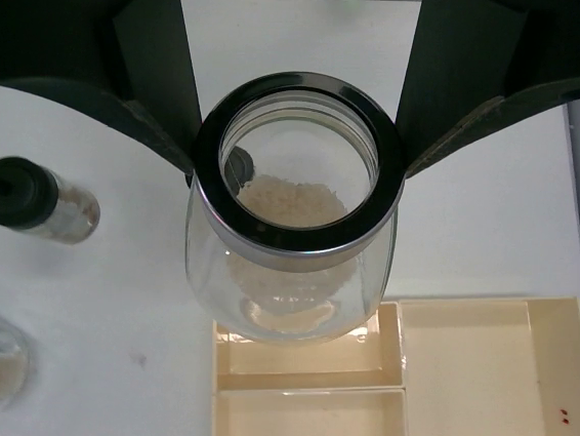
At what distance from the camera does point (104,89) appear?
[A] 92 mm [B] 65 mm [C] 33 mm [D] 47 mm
[B] 65 mm
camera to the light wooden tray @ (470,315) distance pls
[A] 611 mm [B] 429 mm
[B] 429 mm
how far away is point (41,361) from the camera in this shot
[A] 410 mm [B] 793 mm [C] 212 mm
[A] 410 mm
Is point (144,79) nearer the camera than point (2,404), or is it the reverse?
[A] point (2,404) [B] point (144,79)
[B] point (144,79)
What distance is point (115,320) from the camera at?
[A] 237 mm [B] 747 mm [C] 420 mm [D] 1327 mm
[C] 420 mm
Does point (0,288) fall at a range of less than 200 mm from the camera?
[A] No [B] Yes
[A] No
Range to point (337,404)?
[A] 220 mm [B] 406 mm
[B] 406 mm
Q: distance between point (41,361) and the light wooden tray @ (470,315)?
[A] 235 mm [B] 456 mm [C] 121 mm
[B] 456 mm
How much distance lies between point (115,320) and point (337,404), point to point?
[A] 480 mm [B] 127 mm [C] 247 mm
[C] 247 mm
